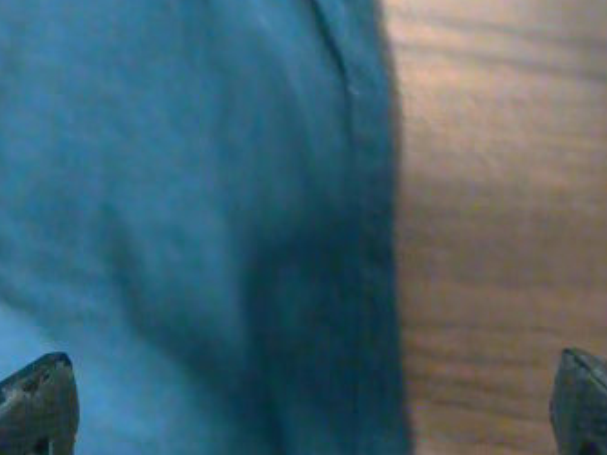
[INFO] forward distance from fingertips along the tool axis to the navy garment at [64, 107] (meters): 0.099
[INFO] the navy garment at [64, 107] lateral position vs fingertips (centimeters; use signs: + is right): -7.5
